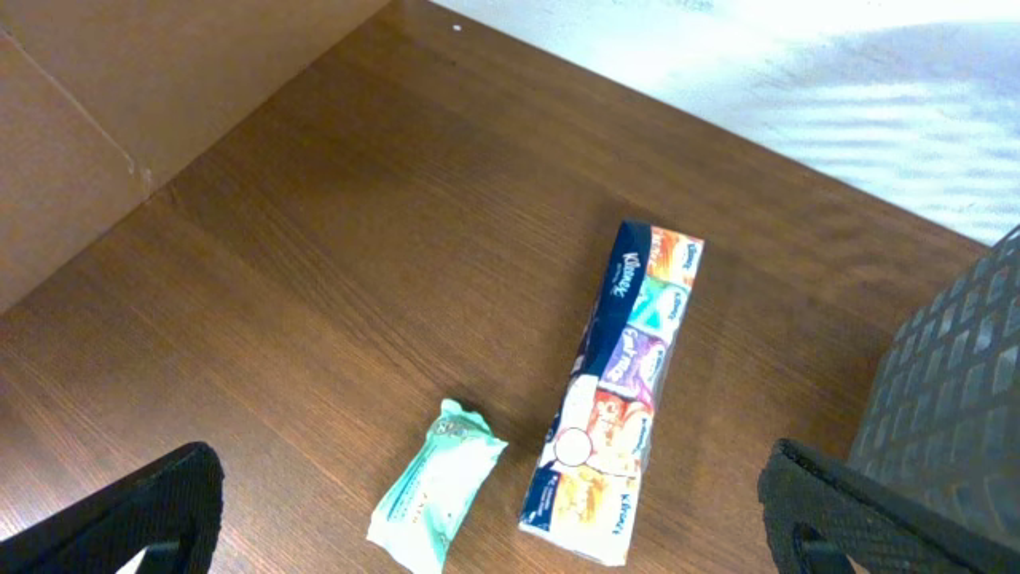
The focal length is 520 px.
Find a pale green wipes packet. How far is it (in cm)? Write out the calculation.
Location: (423, 507)
Edges: (406, 470), (468, 506)
Span in the image = √((468 - 406)² + (506 - 470)²) = 72 px
Real span ≈ 5.4 cm
Depth = focal length × real span / span in the image = 520 × 5.4 / 72 = 39.0 cm
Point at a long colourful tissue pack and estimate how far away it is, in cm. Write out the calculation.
Location: (593, 461)
Edges: (569, 380), (658, 402)
Span in the image = √((658 - 569)² + (402 - 380)²) = 92 px
Real span ≈ 6.8 cm
Depth = focal length × real span / span in the image = 520 × 6.8 / 92 = 38.4 cm
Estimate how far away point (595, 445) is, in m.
0.363
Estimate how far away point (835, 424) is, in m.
0.426
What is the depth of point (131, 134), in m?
0.509
